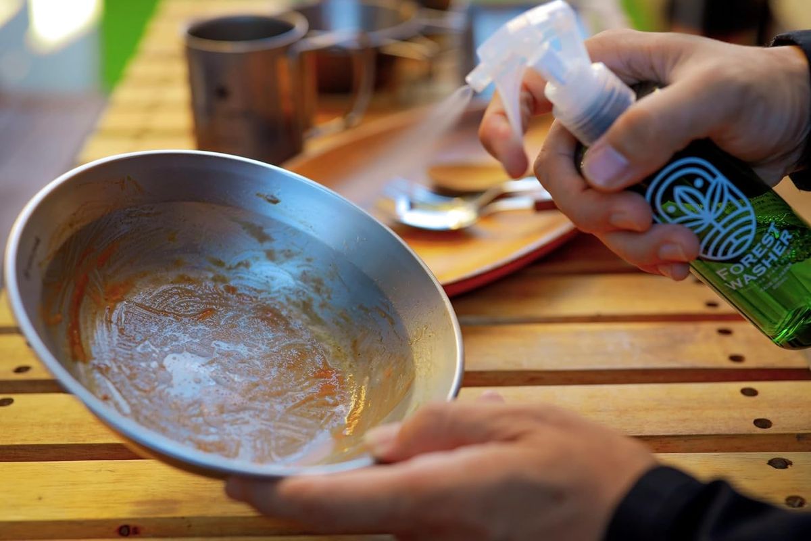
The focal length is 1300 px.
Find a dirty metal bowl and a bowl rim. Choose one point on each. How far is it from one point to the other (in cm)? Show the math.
Dirty metal bowl: at (228, 313), depth: about 57.1 cm
Bowl rim: at (127, 422), depth: about 47.1 cm
Gap across the image: about 4.3 cm
Depth gap = 57.1 - 47.1 = 10.0 cm
Straight-line distance = sqrt(gap across the image^2 + depth gap^2) = sqrt(4.3^2 + 10.0^2) = 10.9 cm
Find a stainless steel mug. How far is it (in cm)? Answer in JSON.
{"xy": [260, 84], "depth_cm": 81.4}
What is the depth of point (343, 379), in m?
0.559
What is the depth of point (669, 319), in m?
0.684
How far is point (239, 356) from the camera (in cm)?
55.2
